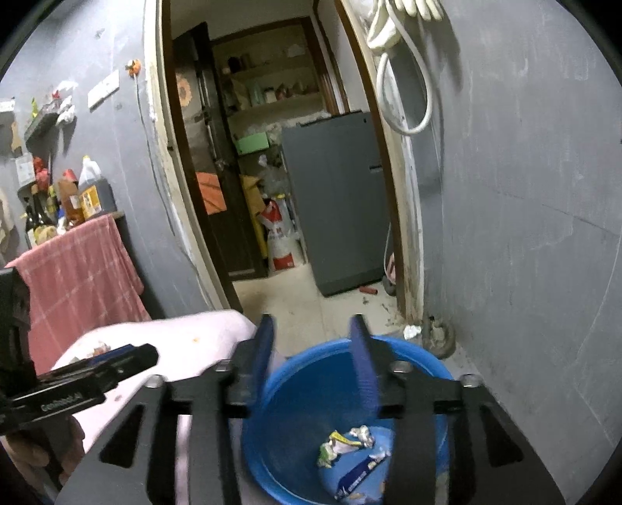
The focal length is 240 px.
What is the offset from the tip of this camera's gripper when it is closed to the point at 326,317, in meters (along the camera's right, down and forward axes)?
(0.083, 0.235, 0.959)

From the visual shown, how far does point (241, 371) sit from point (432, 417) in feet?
0.209

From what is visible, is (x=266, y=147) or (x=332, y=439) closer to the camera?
(x=332, y=439)

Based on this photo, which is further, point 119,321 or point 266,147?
point 266,147

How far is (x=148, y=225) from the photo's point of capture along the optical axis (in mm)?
661

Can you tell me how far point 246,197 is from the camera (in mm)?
1516

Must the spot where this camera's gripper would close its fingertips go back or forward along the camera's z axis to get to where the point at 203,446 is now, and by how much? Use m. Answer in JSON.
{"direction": "back", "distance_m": 0.087}

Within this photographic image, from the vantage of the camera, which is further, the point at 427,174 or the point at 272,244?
the point at 272,244

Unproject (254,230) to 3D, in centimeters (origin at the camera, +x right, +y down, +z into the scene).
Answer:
(-36.3, -19.5, 157.7)

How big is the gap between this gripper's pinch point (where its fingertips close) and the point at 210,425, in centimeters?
8.5

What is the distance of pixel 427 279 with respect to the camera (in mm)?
788

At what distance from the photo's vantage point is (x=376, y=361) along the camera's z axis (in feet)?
0.256

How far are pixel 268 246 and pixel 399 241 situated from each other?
3.438ft

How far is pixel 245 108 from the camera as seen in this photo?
5.199ft

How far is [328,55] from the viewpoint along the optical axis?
4.373ft

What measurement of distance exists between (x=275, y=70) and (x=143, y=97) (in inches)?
56.59

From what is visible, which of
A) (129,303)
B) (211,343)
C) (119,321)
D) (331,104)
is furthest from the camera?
(331,104)

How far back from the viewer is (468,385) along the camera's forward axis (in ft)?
0.200

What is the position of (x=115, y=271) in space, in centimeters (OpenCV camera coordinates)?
(-58.4, 3.8, 54.7)

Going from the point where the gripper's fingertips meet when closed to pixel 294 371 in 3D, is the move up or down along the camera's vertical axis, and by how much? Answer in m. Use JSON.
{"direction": "down", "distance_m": 0.132}

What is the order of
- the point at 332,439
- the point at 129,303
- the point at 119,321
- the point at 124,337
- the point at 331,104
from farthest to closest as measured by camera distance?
1. the point at 331,104
2. the point at 129,303
3. the point at 119,321
4. the point at 332,439
5. the point at 124,337

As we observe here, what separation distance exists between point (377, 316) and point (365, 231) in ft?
1.303

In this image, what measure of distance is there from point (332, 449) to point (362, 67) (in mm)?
1052

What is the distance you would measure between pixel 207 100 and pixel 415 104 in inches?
50.48

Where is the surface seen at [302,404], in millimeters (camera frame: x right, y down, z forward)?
(-10, 240, 344)

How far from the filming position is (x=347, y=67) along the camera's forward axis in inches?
45.37

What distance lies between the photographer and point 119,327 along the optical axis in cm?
35.9
